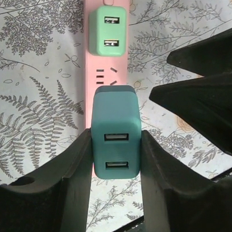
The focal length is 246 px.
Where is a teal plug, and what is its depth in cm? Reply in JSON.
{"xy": [116, 134], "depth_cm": 12.6}
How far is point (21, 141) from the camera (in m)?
0.271
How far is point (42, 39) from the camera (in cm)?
25.4
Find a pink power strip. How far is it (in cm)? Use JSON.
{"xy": [106, 72], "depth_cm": 25.1}
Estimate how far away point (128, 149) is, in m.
0.127
